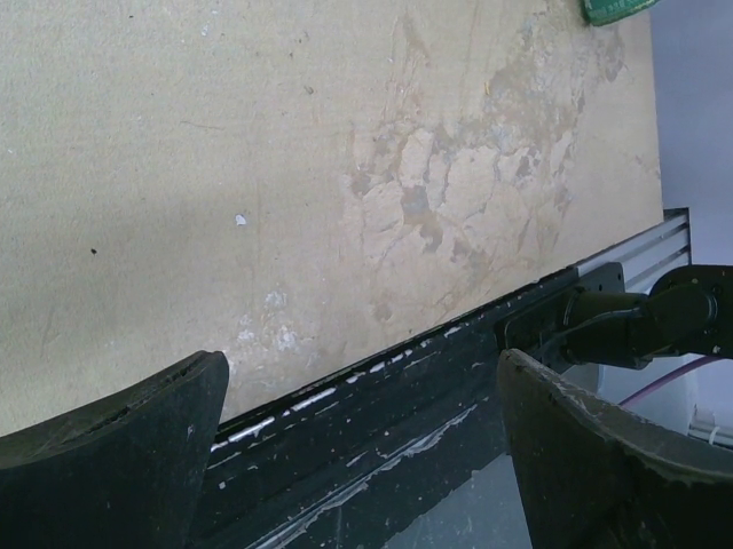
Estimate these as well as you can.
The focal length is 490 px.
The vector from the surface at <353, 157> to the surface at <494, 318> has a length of 17 cm.
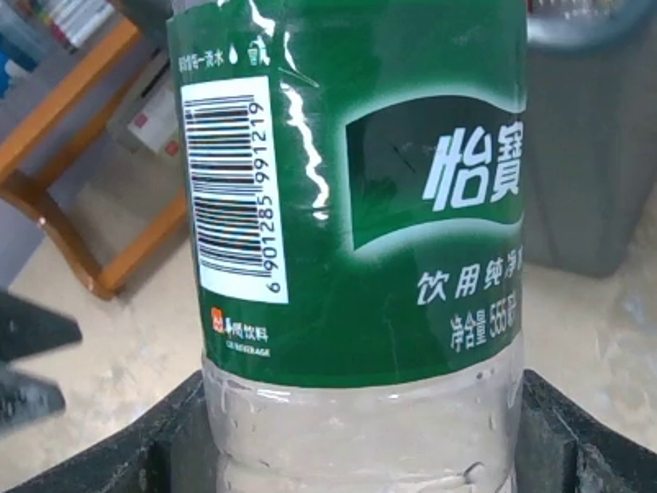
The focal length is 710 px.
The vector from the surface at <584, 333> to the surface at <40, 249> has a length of 56 cm.
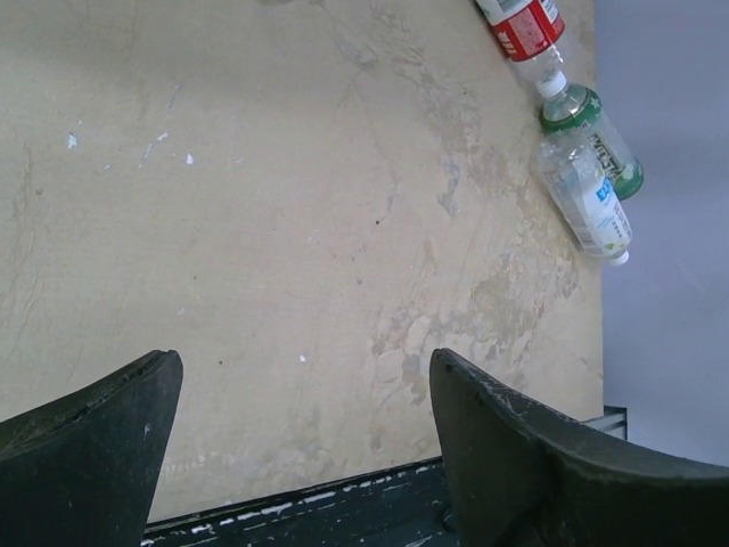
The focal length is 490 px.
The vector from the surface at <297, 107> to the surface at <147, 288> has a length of 18 cm.
